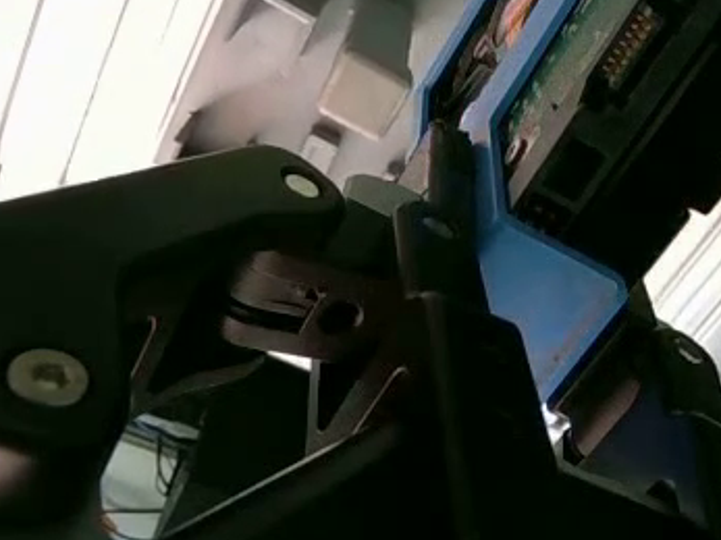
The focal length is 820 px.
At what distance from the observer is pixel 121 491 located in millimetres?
1584

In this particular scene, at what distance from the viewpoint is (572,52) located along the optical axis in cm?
13.5

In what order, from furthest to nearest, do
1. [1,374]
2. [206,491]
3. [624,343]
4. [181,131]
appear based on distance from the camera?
[206,491]
[181,131]
[624,343]
[1,374]

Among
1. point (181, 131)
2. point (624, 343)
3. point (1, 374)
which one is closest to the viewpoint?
point (1, 374)

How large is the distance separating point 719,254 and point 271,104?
0.942 feet

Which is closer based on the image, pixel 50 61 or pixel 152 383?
pixel 152 383

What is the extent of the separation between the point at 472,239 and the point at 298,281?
1.13 inches

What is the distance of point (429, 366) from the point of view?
0.287 feet

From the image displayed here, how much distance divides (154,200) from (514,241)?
0.055 metres

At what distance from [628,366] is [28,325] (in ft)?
0.284

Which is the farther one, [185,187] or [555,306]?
[555,306]

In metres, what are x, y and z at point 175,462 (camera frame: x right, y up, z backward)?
(-0.314, -0.332, -1.464)

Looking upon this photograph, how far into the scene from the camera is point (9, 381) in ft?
0.233

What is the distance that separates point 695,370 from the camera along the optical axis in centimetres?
11.9

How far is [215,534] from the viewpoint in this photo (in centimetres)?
6.8

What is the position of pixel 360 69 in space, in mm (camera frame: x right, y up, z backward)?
(1, 75, -309)

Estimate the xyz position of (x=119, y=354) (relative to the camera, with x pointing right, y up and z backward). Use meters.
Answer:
(-0.022, -0.008, -0.078)

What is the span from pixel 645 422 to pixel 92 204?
0.252 ft

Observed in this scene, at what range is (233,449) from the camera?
1337 millimetres

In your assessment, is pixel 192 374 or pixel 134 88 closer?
pixel 192 374

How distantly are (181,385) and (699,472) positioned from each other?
0.062 meters

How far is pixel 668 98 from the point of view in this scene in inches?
4.62

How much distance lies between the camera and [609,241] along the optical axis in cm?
12.9
